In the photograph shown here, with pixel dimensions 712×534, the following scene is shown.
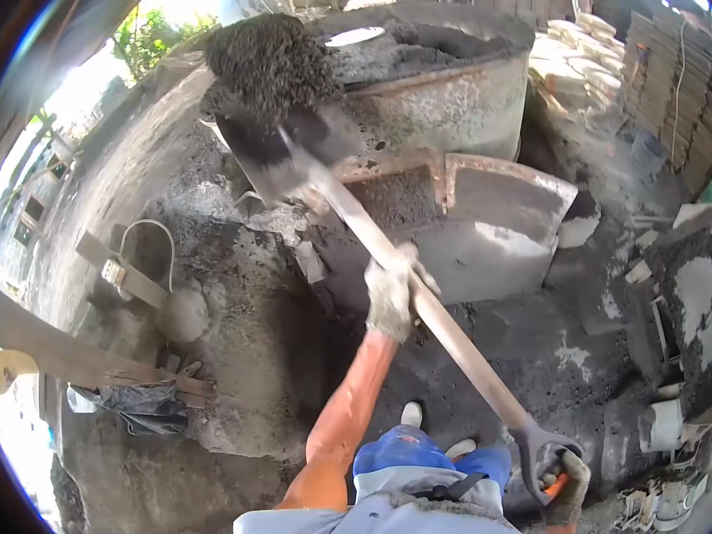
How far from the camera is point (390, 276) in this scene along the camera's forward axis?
14.55 inches

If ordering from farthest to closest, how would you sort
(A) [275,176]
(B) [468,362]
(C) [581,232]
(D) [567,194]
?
(C) [581,232], (D) [567,194], (A) [275,176], (B) [468,362]

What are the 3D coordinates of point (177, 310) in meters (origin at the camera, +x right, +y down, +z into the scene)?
(-0.663, 0.157, 0.843)

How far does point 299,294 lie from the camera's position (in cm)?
128.7

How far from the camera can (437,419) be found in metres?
1.167

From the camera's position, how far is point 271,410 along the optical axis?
0.929 meters

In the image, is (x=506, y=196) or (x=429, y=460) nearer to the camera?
(x=429, y=460)

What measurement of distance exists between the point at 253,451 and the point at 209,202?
0.958m

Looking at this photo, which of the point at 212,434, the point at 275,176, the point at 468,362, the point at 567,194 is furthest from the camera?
the point at 212,434

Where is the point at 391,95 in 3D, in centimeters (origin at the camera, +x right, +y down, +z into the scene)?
(7.4, -40.5, 54.9)

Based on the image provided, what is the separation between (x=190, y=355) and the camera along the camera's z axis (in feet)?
2.766

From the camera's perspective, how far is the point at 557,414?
97.9 centimetres

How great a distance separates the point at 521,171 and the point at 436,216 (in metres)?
0.405

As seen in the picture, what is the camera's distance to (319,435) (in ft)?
1.081

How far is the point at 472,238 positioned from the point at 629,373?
4.311ft

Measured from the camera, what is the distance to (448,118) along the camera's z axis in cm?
63.2

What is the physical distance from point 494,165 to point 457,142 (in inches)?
5.23

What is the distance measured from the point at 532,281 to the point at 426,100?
3.619ft

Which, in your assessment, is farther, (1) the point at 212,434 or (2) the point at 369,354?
(1) the point at 212,434

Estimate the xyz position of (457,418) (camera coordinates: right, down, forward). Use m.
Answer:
(0.488, 0.756, 1.141)

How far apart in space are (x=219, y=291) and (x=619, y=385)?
6.737 ft

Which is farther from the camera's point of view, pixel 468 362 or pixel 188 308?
pixel 188 308

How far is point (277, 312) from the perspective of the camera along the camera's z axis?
1.163 meters
